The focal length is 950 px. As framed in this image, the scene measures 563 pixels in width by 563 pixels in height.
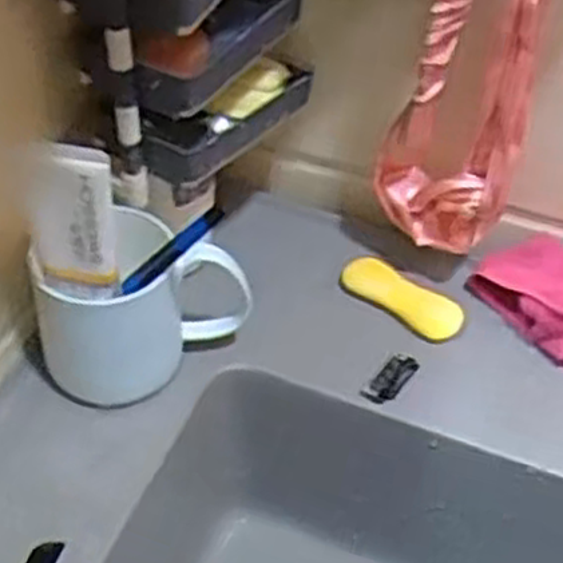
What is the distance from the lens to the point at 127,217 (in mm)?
554

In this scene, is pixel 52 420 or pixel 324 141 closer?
pixel 52 420

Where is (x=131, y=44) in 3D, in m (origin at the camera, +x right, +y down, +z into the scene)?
(-0.078, -0.121, 0.505)

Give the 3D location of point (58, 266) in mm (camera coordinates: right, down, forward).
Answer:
(-116, -8, 494)

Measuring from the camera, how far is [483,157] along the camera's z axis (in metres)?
0.603

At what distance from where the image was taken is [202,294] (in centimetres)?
62.1

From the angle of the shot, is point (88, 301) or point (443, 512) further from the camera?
point (443, 512)

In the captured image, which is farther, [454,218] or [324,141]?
[324,141]

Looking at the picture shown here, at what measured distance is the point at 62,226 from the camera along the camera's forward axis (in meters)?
0.477

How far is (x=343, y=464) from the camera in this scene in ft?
2.007

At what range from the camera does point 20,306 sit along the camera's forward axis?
1.854 feet

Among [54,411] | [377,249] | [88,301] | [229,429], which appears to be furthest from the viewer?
[377,249]

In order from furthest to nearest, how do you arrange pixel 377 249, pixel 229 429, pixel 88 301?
1. pixel 377 249
2. pixel 229 429
3. pixel 88 301

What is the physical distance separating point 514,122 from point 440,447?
19.9cm

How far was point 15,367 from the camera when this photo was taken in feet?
1.869

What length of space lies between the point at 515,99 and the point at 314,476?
26.3 centimetres

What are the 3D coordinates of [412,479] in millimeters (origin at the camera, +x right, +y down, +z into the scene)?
(83, 125, 599)

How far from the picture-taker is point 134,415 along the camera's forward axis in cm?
56.1

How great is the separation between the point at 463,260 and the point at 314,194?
0.122 metres

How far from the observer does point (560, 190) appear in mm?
640

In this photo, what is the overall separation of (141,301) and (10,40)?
0.493 ft

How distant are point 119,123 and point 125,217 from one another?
5.2 cm

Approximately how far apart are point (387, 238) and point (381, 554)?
0.218 meters
